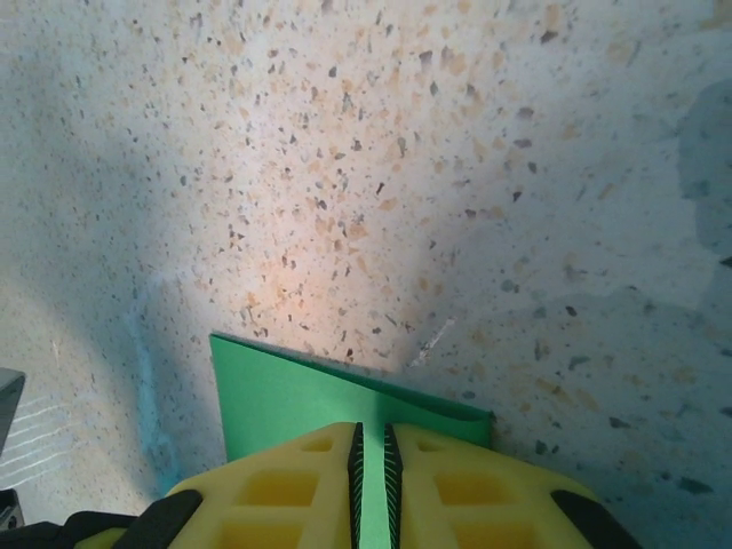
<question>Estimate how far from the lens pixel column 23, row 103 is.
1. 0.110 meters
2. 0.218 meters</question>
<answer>2</answer>
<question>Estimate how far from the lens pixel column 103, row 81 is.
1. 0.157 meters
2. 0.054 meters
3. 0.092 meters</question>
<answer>1</answer>
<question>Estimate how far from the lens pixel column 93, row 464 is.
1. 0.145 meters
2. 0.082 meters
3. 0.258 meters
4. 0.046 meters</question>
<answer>3</answer>
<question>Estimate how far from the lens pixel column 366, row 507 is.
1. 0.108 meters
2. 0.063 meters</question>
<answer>1</answer>
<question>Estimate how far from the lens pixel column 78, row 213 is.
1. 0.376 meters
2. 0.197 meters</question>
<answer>2</answer>
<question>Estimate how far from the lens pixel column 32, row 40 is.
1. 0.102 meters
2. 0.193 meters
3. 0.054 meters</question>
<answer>2</answer>
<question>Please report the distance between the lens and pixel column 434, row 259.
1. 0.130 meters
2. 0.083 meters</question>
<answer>2</answer>
